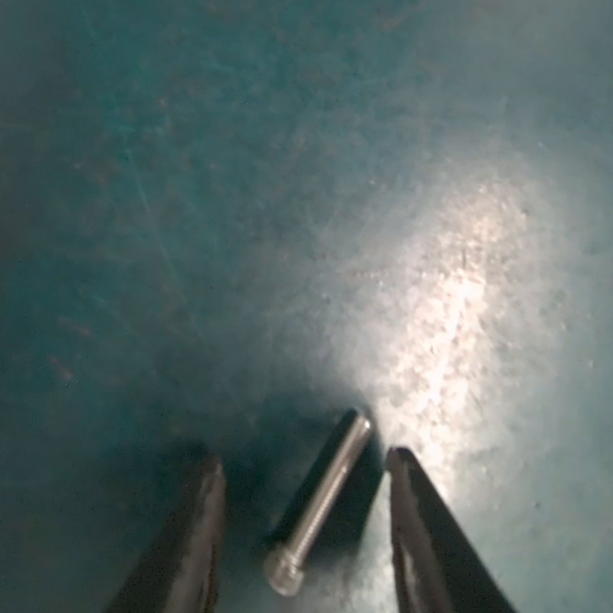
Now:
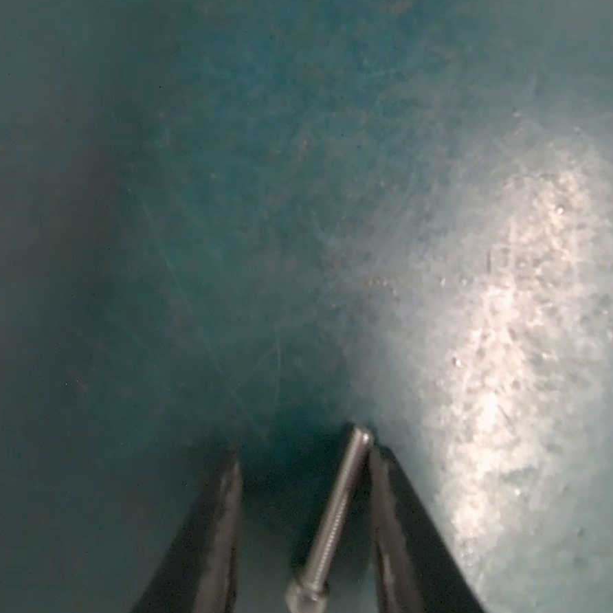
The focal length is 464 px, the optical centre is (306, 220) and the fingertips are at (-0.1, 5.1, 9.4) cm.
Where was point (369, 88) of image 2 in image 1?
[363, 94]
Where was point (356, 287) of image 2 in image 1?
[345, 278]
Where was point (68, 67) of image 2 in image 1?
[66, 49]
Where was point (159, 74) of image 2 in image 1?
[162, 63]
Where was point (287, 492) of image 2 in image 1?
[272, 477]
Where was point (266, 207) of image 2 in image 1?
[263, 199]
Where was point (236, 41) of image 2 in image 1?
[240, 39]
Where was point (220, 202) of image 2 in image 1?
[219, 192]
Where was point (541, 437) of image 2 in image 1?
[505, 418]
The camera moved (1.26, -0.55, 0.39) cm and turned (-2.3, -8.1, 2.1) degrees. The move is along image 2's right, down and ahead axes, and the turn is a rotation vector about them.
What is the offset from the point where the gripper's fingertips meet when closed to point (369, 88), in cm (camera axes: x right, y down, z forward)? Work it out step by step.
In image 1: (363, 94)
Lens distortion: small
With the camera's turn undone = (363, 94) rotated by (2.3, 8.1, -2.1) degrees = (427, 67)
Shift in x = 427 - 369 = 58 px
Pixels from centre = 427 - 306 = 121 px
Depth = (focal length · move right - pixels from centre · move ahead) / shift = (464 · 1.26 - 121 · 0.39) / 58 = (584.64 - 47.19) / 58 = 537.45 / 58 = 9.3 cm
Right of the camera = (x - centre x) · depth / focal length = (369 - 306) · 9.3 / 464 = 1.3 cm
Down from the camera = (y - centre y) · depth / focal length = (88 - 220) · 9.3 / 464 = -2.6 cm
Offset = (right, down, depth) - fingertips = (1.3, -2.6, 9.3) - (-0.1, 5.1, 9.4) = (1.4, -7.7, -0.1) cm
If I closed now, would that point be between the fingertips? no
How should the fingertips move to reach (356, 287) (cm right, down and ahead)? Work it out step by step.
In image 1: (345, 278)
Lens distortion: small
With the camera's turn undone = (345, 278) rotated by (2.3, 8.1, -2.1) degrees = (414, 258)
Shift in x = 414 - 356 = 58 px
Pixels from centre = 414 - 306 = 108 px
Depth = (focal length · move right - pixels from centre · move ahead) / shift = (464 · 1.26 - 108 · 0.39) / 58 = (584.64 - 42.12) / 58 = 542.52 / 58 = 9.4 cm
Right of the camera = (x - centre x) · depth / focal length = (356 - 306) · 9.4 / 464 = 1.0 cm
Down from the camera = (y - centre y) · depth / focal length = (287 - 220) · 9.4 / 464 = 1.4 cm
Offset = (right, down, depth) - fingertips = (1.0, 1.4, 9.4) - (-0.1, 5.1, 9.4) = (1.1, -3.7, 0.0) cm
If I closed now, would that point be between the fingertips? no
